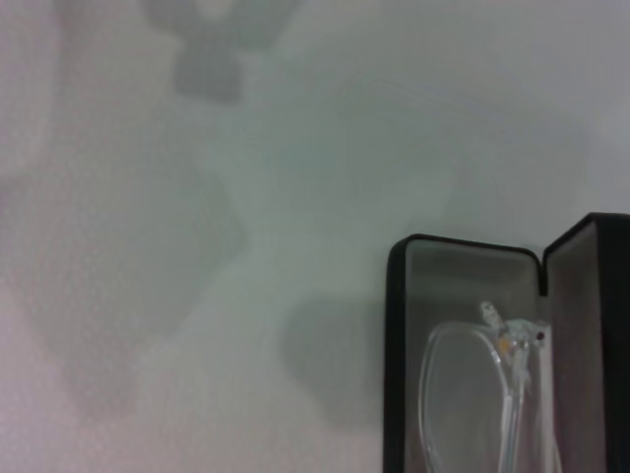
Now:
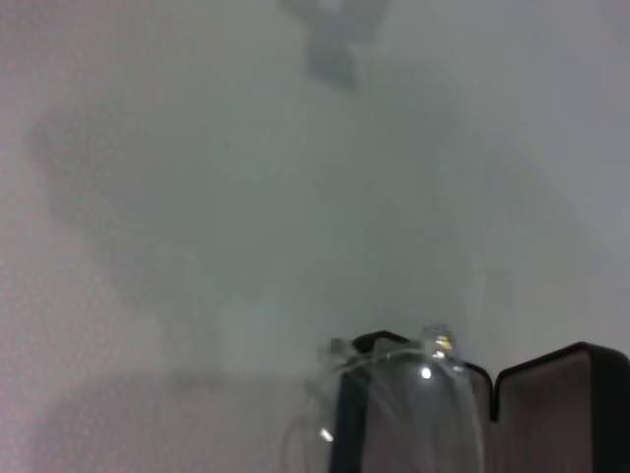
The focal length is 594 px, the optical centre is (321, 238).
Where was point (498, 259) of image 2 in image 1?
[549, 138]
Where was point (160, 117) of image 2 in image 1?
[180, 92]
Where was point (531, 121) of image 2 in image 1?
out of view
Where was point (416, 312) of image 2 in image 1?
[459, 209]
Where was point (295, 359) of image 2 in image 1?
[340, 272]
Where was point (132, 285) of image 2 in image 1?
[185, 238]
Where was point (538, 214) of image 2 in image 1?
[596, 79]
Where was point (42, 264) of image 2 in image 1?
[111, 236]
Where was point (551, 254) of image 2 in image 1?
[616, 118]
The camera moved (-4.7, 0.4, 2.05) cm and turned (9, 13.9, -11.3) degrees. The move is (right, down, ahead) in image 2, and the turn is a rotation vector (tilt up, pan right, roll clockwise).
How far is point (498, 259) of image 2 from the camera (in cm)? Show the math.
Same point in image 1: (549, 138)
Lens distortion: small
Corrected for the turn = (549, 138) rotated by (-9, -13.9, 11.3) degrees = (399, 265)
Parallax in x = 399 - 498 = -99 px
Pixels from centre = 399 - 321 = 78 px
Depth = (focal length * move right - pixels from centre * move ahead) / parallax = (594 * (-4.7) - 78 * 2.05) / (-99) = (-2791.8 - 159.9) / (-99) = -2951.7 / (-99) = 29.8 cm
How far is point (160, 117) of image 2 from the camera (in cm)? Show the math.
Same point in image 1: (180, 92)
Lens distortion: small
Corrected for the turn = (180, 92) rotated by (-9, -13.9, 11.3) degrees = (48, 139)
Parallax in x = 48 - 160 = -112 px
Pixels from centre = 48 - 321 = -273 px
Depth = (focal length * move right - pixels from centre * move ahead) / parallax = (594 * (-4.7) - (-273) * 2.05) / (-112) = (-2791.8 - (-559.65)) / (-112) = -2232.15 / (-112) = 19.9 cm
